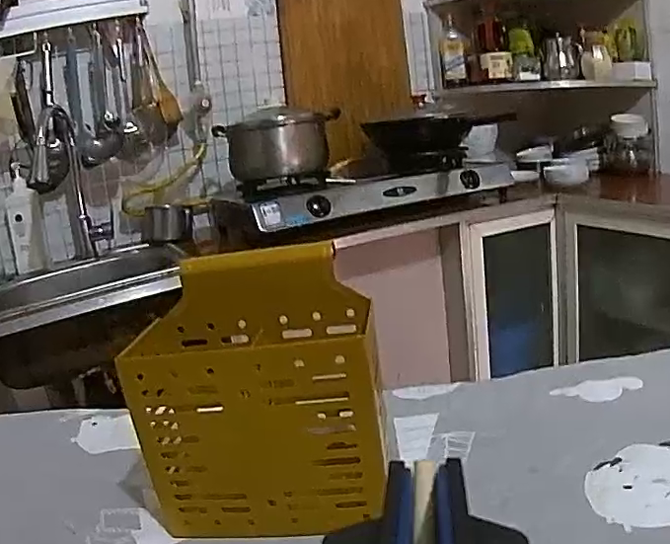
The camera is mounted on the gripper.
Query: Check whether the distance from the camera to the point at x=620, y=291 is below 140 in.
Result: yes
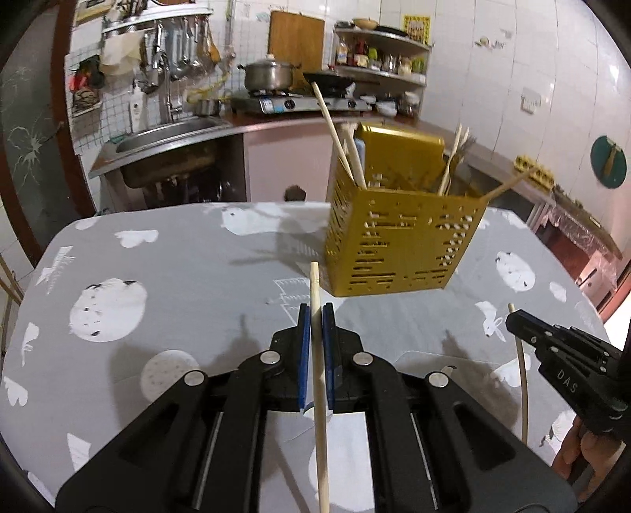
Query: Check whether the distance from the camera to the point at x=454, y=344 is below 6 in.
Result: no
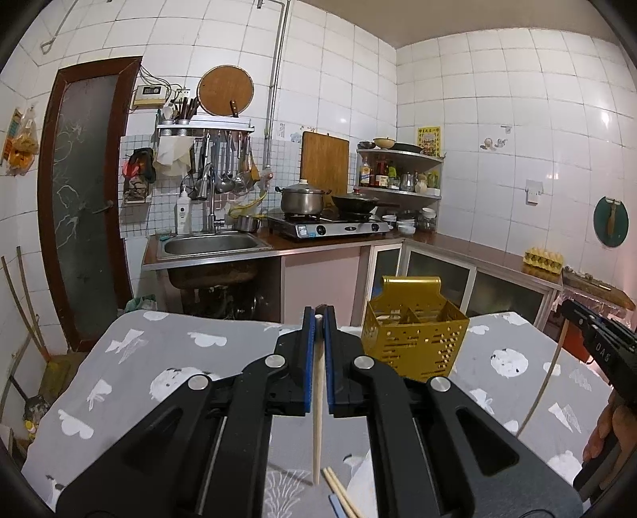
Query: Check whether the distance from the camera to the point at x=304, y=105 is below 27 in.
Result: no
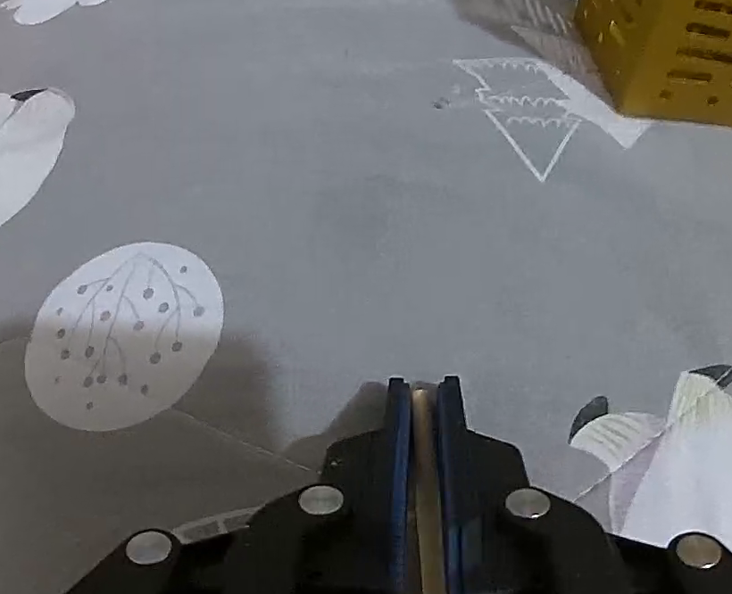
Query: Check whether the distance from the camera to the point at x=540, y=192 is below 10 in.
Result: yes
